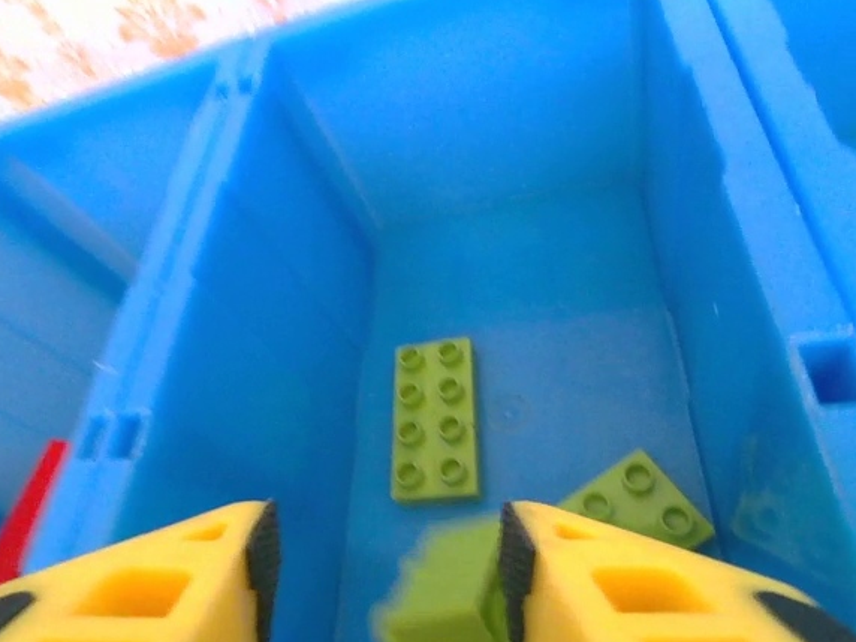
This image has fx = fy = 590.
Q: A mislabeled point sits on the blurred lime green lego seen at 451,614 although it was supposed to mark the green square lego seen at 638,497. Is the mistake an offset to the left or right?
A: left
Q: If this image were projected onto a thin screen and watched from in front of the screen, would the blurred lime green lego seen at 451,614 appear to the left or right of the green square lego seen at 638,497?
A: left
